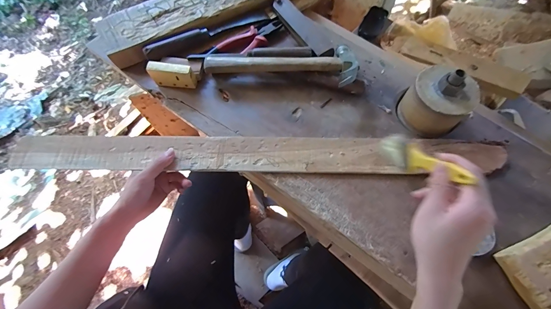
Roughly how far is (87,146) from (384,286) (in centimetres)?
57.3

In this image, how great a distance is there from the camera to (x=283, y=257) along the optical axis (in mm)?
1066

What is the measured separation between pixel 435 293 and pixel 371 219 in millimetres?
137

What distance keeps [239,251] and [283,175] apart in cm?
67.7

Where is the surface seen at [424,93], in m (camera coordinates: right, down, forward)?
(0.240, -0.098, 0.409)

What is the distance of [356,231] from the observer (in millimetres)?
394

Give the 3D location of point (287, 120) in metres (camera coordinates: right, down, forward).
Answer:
(0.024, -0.062, 0.483)

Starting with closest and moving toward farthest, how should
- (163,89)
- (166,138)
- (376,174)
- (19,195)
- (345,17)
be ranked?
(376,174) < (166,138) < (163,89) < (345,17) < (19,195)

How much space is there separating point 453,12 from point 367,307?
83.17 inches

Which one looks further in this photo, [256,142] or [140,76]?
[140,76]

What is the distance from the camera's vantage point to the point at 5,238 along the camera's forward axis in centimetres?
139.5

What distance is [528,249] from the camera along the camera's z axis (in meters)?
0.333

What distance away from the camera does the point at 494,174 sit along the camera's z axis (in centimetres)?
41.7

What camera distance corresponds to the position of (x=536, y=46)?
4.021 ft

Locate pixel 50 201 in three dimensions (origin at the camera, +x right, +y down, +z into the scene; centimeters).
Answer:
(-118.0, 25.0, 143.9)

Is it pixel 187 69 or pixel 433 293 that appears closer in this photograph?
pixel 433 293

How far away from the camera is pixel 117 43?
522 mm

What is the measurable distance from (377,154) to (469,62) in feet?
1.197

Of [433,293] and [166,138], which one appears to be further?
[166,138]

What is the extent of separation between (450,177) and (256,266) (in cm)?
89.8

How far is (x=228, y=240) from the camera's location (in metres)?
0.675

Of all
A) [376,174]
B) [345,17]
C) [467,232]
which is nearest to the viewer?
[467,232]

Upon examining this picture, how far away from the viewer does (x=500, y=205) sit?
0.399m
